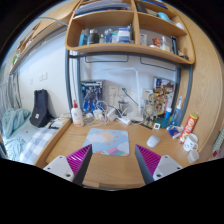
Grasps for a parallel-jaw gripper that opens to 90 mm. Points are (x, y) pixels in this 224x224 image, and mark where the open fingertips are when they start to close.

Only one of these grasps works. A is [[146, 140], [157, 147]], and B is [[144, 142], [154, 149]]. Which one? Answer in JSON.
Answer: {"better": "A", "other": "slips"}

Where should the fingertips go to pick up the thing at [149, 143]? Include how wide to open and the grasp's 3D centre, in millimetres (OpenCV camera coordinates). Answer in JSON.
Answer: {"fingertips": [[148, 138], [158, 145]], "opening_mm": 84, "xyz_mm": [253, 185, 472]}

